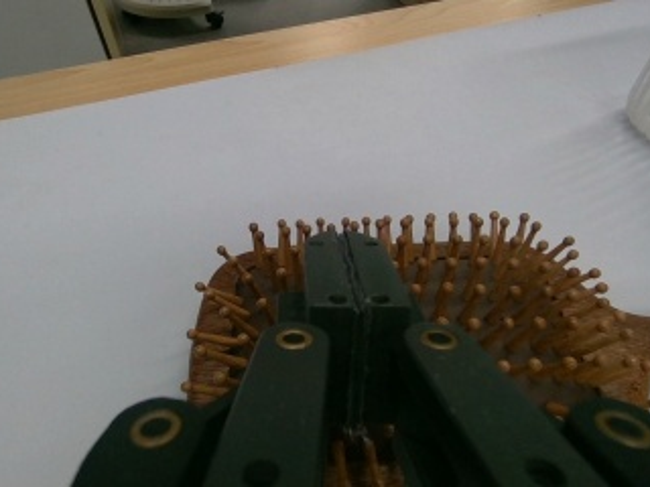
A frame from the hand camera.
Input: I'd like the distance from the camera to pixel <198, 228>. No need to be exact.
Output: 7 inches
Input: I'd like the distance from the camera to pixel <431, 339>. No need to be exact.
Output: 3 inches
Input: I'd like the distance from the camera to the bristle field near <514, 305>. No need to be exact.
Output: 5 inches
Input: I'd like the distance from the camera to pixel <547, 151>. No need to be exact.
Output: 9 inches
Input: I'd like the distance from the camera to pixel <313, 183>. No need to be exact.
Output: 8 inches
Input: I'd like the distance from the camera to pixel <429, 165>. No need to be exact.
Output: 9 inches
